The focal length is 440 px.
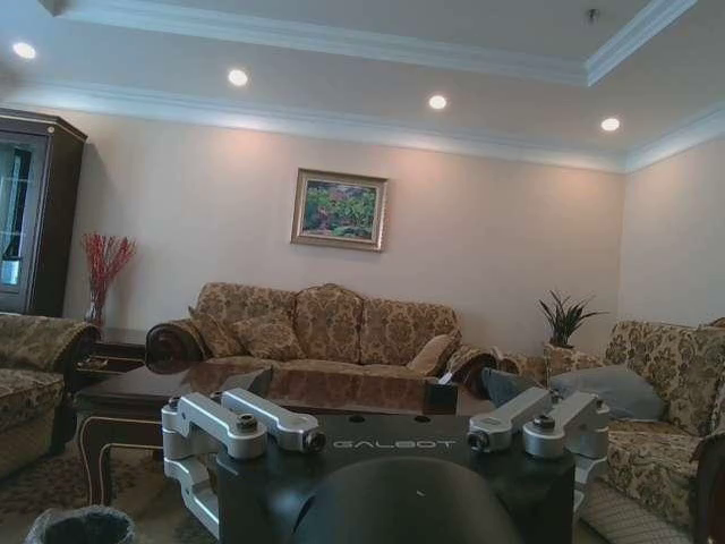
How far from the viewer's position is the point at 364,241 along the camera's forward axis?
360.8 centimetres

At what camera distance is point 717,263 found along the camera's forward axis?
9.400ft

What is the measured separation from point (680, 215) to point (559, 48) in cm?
158.5

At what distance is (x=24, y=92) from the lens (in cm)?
345.7

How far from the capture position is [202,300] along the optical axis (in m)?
3.203

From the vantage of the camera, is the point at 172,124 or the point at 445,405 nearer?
the point at 445,405

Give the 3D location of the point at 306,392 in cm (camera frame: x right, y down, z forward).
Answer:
(-20.9, 48.3, 181.6)

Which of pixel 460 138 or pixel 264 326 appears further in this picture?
pixel 460 138

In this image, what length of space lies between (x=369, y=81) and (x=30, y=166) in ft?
8.034

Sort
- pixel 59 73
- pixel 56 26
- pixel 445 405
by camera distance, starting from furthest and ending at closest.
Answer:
1. pixel 59 73
2. pixel 56 26
3. pixel 445 405

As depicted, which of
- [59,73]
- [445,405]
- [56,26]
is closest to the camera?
[445,405]

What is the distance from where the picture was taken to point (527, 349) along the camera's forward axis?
3.587m

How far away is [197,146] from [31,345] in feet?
6.753

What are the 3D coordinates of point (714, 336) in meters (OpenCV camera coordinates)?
(1.641, 0.281, 2.016)

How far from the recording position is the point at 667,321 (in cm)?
314.8

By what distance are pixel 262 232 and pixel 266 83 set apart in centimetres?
111.7

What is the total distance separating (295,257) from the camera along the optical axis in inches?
140.34

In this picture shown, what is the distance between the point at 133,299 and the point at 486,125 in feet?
10.279

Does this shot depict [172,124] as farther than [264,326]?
Yes

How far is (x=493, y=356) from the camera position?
2.672 metres

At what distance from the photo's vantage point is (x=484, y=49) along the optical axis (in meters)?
2.742

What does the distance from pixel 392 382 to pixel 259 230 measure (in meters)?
1.878

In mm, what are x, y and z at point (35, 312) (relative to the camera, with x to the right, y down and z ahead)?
(-2258, 261, 3079)
